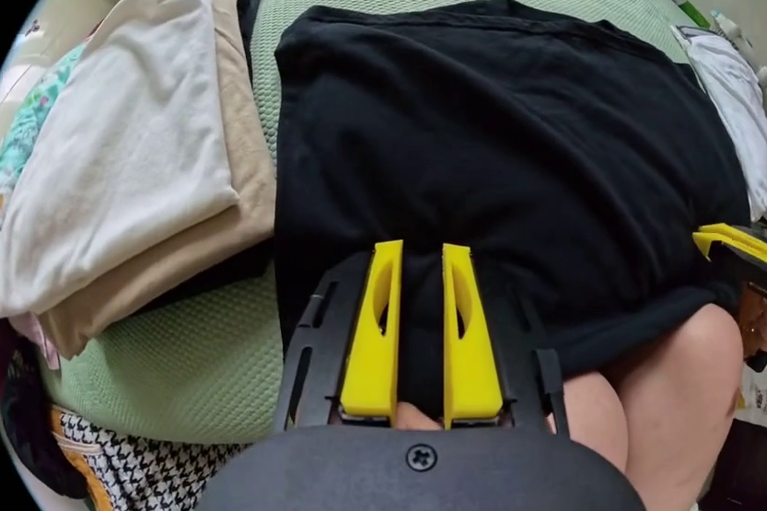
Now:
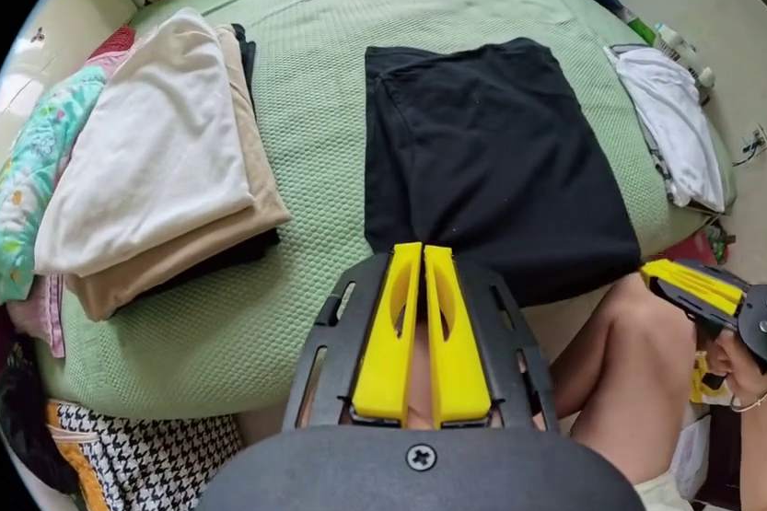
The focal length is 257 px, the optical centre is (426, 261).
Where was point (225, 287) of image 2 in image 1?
[213, 312]
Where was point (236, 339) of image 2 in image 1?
[233, 379]
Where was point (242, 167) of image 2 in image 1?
[221, 144]
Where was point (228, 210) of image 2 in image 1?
[202, 213]
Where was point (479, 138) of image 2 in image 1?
[567, 114]
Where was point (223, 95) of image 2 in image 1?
[202, 43]
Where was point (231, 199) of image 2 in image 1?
[204, 196]
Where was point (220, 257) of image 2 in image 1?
[202, 274]
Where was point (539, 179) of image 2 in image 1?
[637, 179]
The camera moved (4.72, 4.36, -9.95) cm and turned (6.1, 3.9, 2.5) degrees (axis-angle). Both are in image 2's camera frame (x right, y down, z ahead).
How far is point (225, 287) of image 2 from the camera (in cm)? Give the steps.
In image 1: (213, 312)
Lens distortion: too large to triangulate
Estimated depth ≈ 27.2 cm
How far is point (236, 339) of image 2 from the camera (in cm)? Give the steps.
In image 1: (233, 379)
Lens distortion: too large to triangulate
Estimated depth ≈ 26.5 cm
